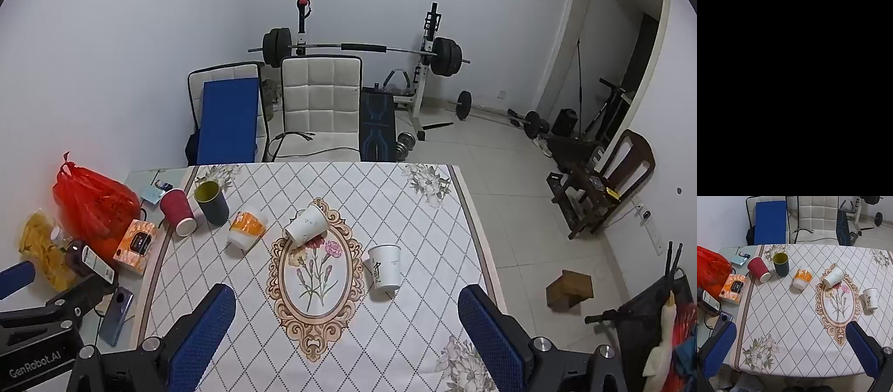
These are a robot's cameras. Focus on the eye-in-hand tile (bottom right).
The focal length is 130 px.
1. Estimate the true distance between the white paper cup at pixel (834, 277) and the patterned tablecloth at pixel (789, 320). In mm, please.
264 millimetres
2. Estimate the true distance between the red plastic bag at pixel (704, 267) and the red ribbed cup at pixel (759, 269). In mm, please.
261 millimetres
3. Estimate the true distance between the orange box at pixel (734, 289) and the dark green cup at pixel (781, 264). In mm, please.
242 millimetres
4. Estimate the true distance between the dark bottle at pixel (702, 299) and the barbell rack at pixel (861, 198). In mm, please.
2300 millimetres
5. Find the true width of the white paper cup at pixel (834, 277). In mm, please.
59 millimetres
6. Depth reading at the red plastic bag at pixel (704, 267) (mm)?
519 millimetres
